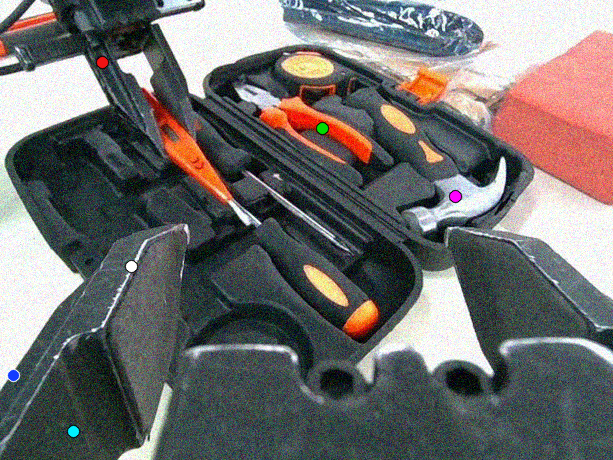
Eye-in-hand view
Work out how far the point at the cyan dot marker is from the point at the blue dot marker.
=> The distance is about 0.011 meters.
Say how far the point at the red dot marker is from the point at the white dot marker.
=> It comes to 0.203 meters.
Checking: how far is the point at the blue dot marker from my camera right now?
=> About 0.053 meters.
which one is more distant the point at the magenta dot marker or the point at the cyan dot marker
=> I'd go with the point at the magenta dot marker.
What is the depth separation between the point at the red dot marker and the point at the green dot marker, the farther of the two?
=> Just about 0.080 meters.
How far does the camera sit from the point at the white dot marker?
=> That's 0.069 meters.
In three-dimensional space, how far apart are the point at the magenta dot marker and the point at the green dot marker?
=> Roughly 0.104 meters in a straight line.
